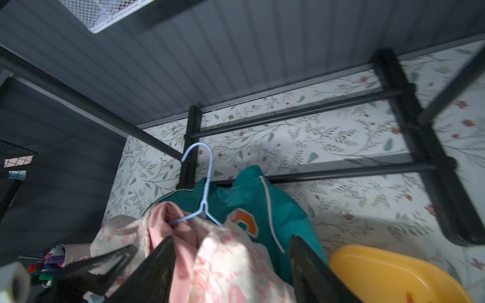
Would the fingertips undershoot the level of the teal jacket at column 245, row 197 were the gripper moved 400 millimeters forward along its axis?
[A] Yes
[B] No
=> B
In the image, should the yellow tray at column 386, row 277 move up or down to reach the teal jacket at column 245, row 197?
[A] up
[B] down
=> A
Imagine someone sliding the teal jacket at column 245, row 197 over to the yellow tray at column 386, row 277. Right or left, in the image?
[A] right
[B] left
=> A
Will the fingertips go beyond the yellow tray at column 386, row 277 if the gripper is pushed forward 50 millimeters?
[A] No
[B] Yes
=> A
